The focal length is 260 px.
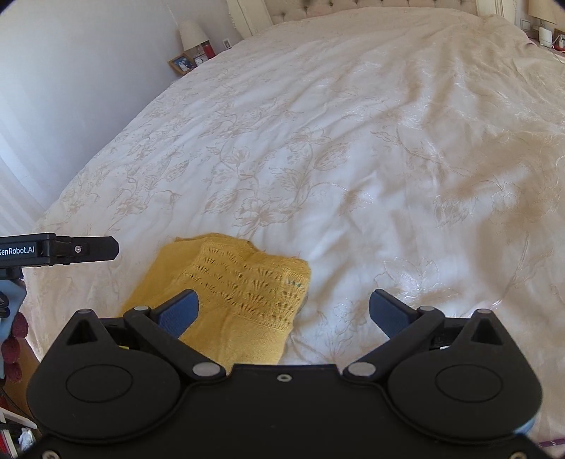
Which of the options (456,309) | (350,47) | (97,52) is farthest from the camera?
(97,52)

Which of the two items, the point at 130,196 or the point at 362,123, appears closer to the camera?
the point at 362,123

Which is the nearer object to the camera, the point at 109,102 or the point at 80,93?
the point at 80,93

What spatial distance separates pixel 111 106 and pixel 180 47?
0.778 m

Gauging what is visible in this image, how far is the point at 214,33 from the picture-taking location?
4.916 feet

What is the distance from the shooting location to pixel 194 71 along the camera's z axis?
97.0 centimetres

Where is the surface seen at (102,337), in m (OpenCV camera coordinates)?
(-0.056, 0.032, 0.061)

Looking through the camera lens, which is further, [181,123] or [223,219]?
[181,123]

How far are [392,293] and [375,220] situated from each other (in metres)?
0.088

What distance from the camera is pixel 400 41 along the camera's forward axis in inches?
24.68

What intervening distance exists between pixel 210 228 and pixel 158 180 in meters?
0.234

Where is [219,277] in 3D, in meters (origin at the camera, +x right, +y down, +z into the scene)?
(-0.069, 0.046, 0.264)

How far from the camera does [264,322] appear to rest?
206 millimetres

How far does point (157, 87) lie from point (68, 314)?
1.766 meters

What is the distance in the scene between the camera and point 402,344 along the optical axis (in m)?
0.066

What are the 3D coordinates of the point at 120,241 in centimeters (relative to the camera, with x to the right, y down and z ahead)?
(-29.8, 1.5, 40.9)

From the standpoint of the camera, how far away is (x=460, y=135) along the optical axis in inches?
11.85

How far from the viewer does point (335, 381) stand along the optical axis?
0.175 ft

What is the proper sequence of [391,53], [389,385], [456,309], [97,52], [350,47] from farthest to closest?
[97,52] → [350,47] → [391,53] → [456,309] → [389,385]

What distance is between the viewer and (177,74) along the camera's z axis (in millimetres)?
1612

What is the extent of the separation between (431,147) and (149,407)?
383 millimetres

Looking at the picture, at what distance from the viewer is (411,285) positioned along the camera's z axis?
8.45 inches

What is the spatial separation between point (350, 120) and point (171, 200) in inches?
13.04
